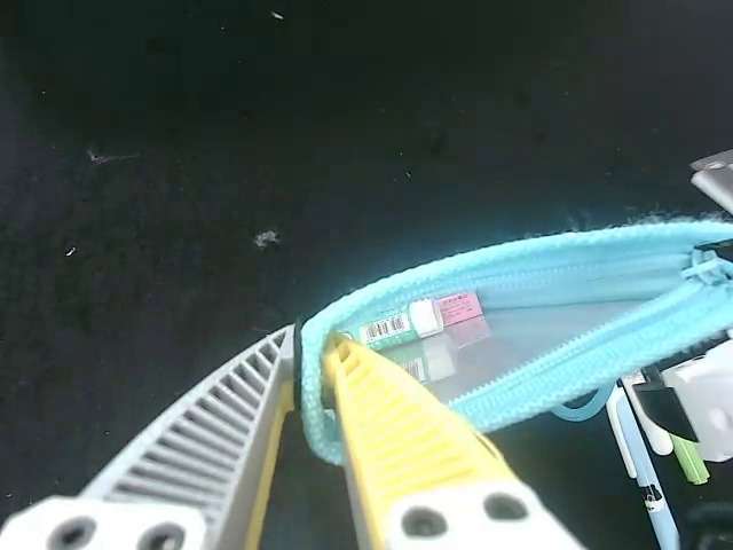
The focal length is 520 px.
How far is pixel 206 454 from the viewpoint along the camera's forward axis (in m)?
0.092

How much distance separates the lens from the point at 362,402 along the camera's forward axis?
10.9 cm

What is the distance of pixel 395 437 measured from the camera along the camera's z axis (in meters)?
0.096

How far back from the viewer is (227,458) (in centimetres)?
9.2

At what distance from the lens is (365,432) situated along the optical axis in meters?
0.100

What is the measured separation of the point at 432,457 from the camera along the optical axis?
0.090 metres

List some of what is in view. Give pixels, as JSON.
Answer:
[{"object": "green-and-white label", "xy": [388, 330]}]
